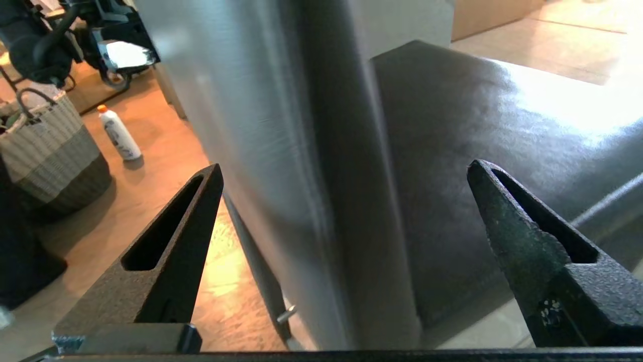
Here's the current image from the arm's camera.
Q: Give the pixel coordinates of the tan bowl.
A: Not in view.
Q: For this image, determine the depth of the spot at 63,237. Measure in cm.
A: 117.4
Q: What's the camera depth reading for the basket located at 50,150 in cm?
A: 117.1
